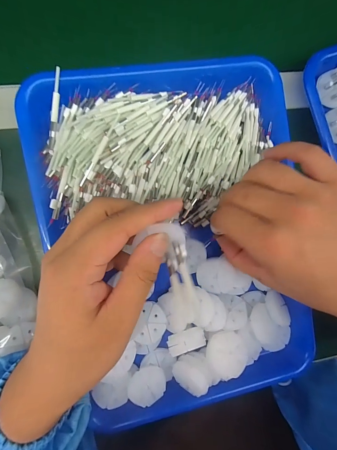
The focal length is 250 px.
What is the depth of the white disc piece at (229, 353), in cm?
23.3
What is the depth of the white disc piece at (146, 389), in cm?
24.4
